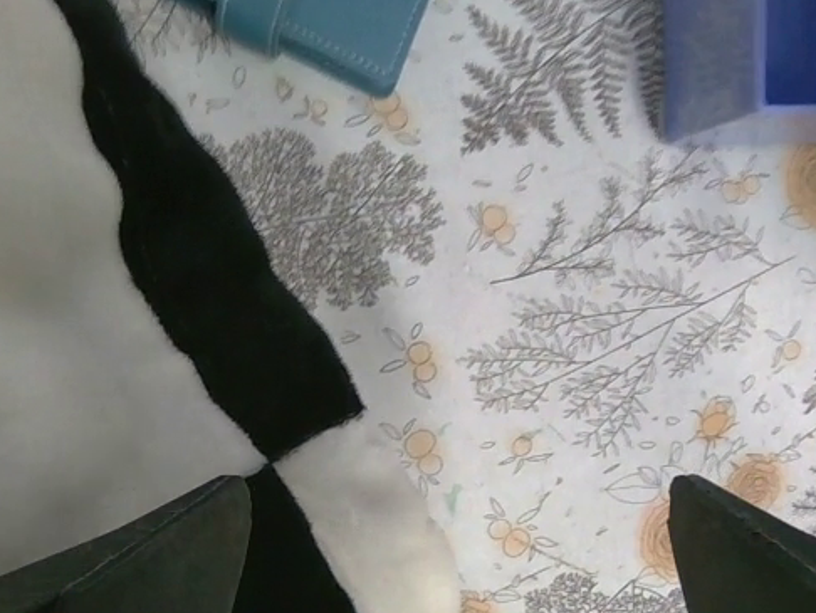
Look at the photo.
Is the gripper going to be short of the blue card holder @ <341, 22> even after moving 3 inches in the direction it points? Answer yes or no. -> yes
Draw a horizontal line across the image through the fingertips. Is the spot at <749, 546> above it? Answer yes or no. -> no
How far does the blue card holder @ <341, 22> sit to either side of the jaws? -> 42 millimetres left
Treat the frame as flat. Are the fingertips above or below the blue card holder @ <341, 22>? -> below
